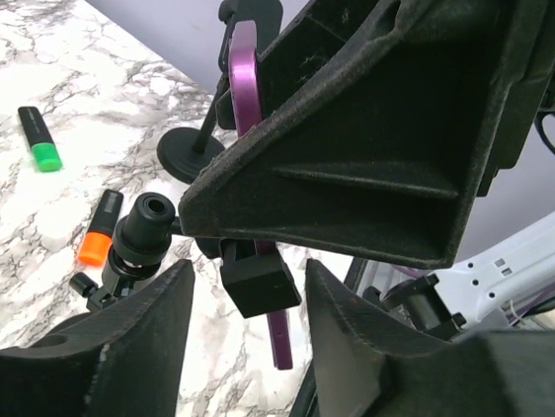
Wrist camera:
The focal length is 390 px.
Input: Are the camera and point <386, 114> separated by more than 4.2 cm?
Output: Yes.
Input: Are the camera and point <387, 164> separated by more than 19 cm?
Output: No.
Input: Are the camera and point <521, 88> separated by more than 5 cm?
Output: Yes.
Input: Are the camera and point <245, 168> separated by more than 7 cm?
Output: Yes.
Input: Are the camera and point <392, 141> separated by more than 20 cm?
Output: No.
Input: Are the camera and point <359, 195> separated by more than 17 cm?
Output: No.
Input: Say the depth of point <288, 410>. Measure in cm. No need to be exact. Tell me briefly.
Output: Looks like 41 cm.
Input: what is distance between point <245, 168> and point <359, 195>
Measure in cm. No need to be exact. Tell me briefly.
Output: Roughly 3 cm.
